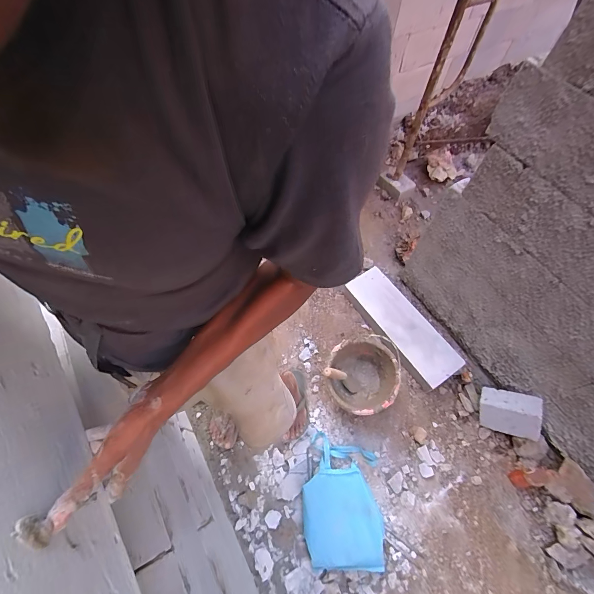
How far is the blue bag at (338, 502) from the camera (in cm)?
112.8
